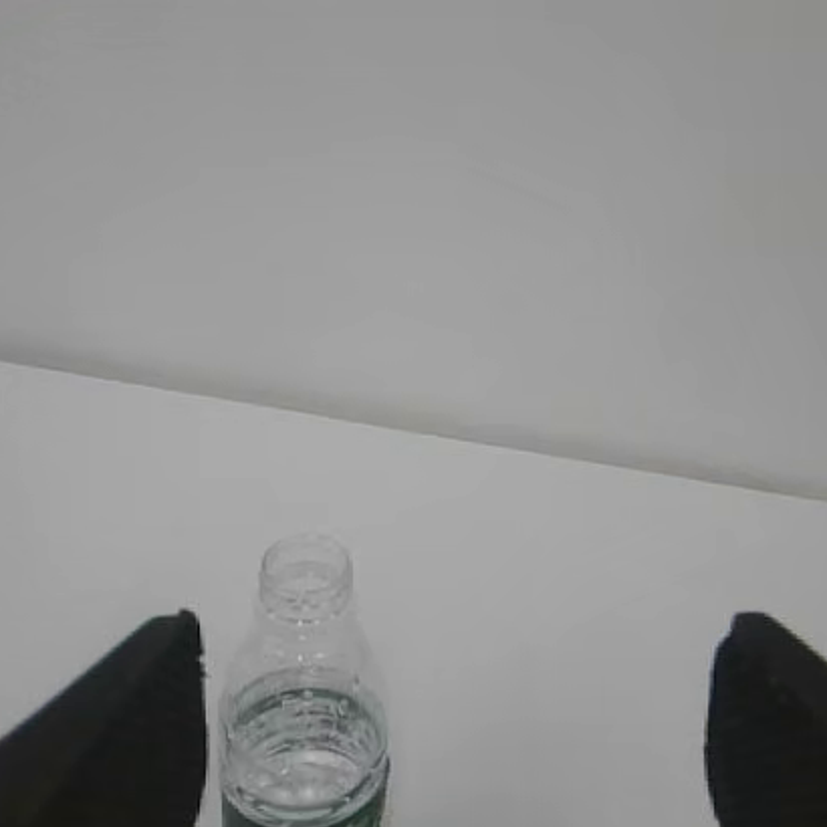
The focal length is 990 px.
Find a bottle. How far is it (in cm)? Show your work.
Pixel: (303, 717)
Edges: (222, 742), (386, 742)
Size in the image = 386 - 222 = 164 px
Physical size ~ 5.6 cm
Depth = focal length * physical size / size in the image = 990 * 5.6 / 164 = 33.8 cm
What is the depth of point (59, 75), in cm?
57.6
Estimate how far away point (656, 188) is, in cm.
56.6
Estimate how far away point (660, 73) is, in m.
0.53
